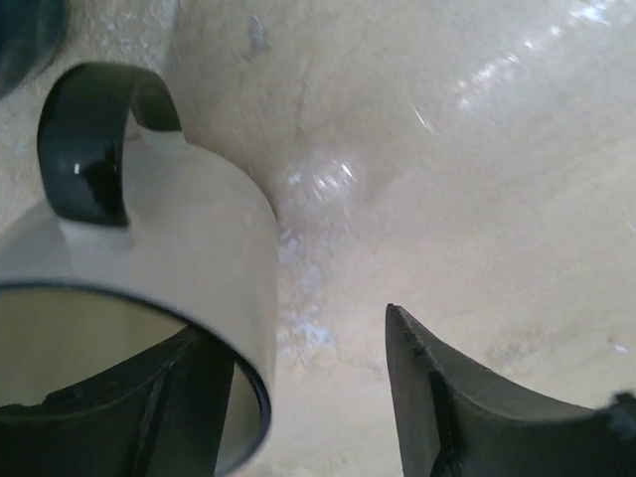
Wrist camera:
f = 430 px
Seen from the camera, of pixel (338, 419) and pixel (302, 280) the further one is pixel (338, 419).
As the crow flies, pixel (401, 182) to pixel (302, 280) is 6.5 cm.
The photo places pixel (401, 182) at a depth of 16.9 cm.
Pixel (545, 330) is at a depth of 22.1 cm.
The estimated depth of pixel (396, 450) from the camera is 28.8 cm.
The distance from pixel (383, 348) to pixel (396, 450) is 10.8 cm.
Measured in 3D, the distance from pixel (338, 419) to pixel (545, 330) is 13.4 cm.
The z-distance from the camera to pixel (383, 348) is 22.7 cm.
